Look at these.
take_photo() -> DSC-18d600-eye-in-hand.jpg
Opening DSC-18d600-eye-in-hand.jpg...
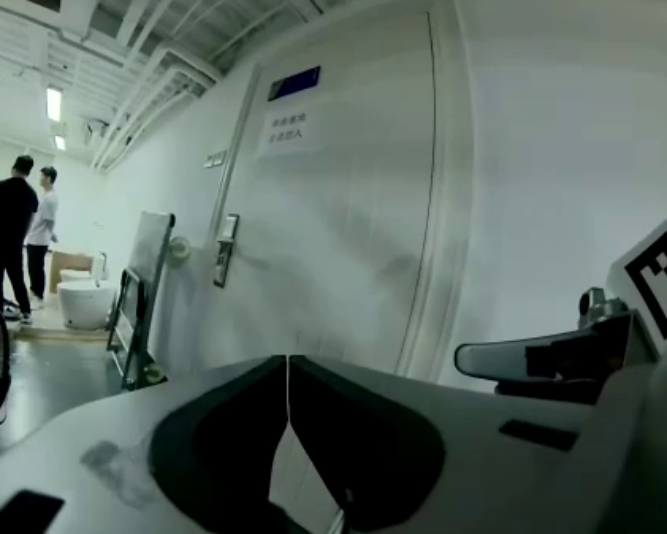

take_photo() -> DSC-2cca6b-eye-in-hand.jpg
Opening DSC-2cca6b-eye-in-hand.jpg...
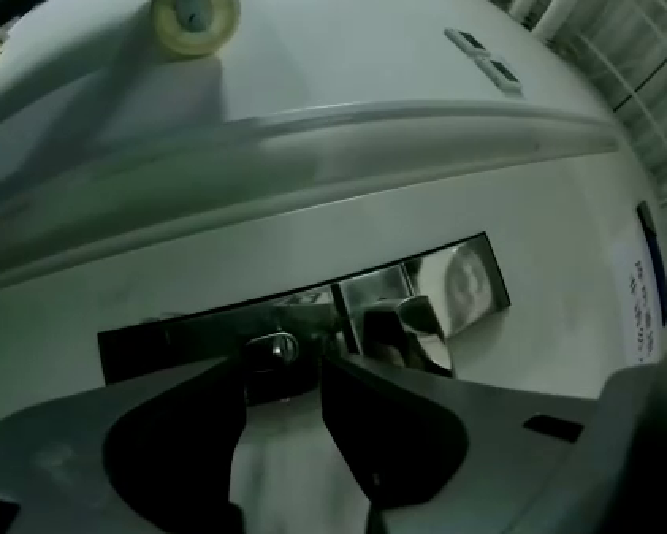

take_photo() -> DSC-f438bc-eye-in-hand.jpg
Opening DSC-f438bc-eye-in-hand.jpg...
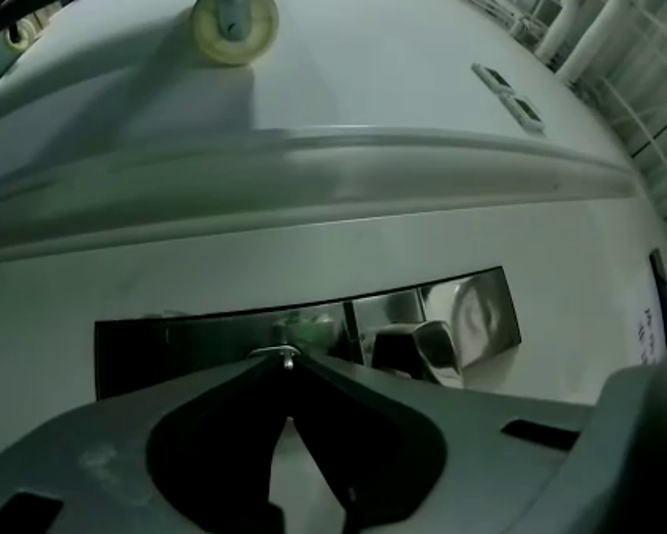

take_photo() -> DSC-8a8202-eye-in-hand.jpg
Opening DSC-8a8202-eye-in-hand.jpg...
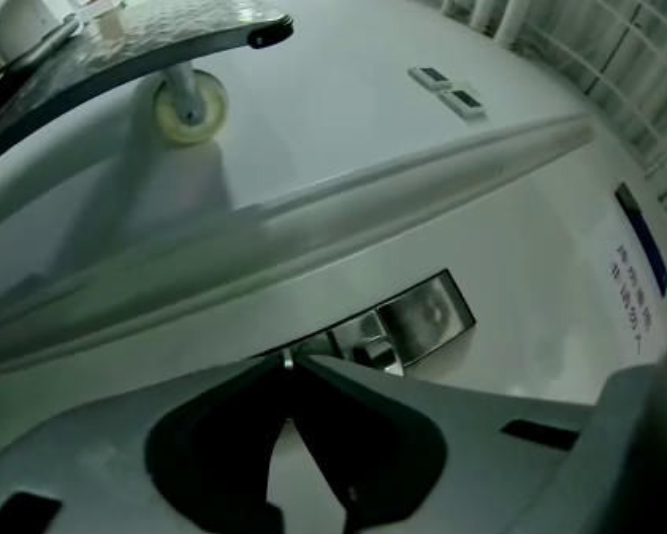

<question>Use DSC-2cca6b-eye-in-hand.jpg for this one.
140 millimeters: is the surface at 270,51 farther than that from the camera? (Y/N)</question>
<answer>Y</answer>
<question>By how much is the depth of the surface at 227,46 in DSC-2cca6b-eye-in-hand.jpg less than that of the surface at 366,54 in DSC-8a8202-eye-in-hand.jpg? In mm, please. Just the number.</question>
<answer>251</answer>
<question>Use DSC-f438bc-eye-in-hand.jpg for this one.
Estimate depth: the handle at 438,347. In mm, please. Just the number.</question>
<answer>112</answer>
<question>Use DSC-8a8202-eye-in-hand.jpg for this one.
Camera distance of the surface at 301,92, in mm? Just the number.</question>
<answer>403</answer>
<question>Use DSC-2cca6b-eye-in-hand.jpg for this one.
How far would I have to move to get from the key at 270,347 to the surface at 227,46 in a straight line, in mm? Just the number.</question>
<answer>405</answer>
